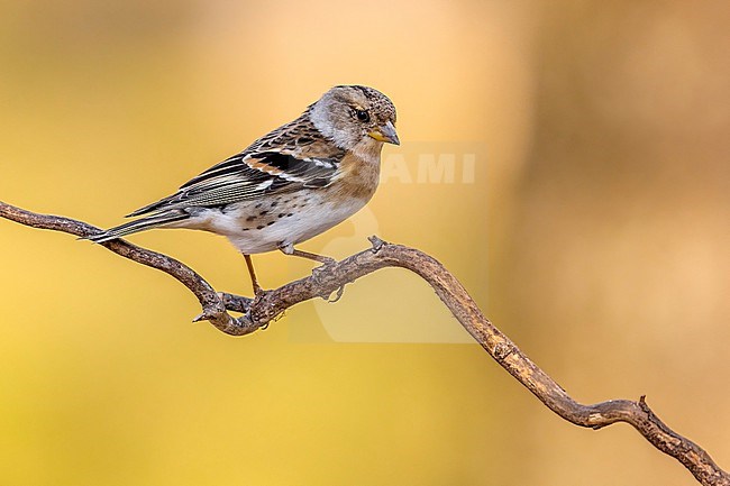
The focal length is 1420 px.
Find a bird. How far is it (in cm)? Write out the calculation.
Pixel: (283, 180)
Edges: (85, 238), (393, 126)
Apparent size = √((393 - 85)² + (238 - 126)²) = 328 px
Physical size ≈ 12.8 cm
Depth = focal length × physical size / apparent size = 1420 × 12.8 / 328 = 55.4 cm
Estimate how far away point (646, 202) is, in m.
0.74
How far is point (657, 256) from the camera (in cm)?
74.7
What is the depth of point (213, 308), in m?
0.53
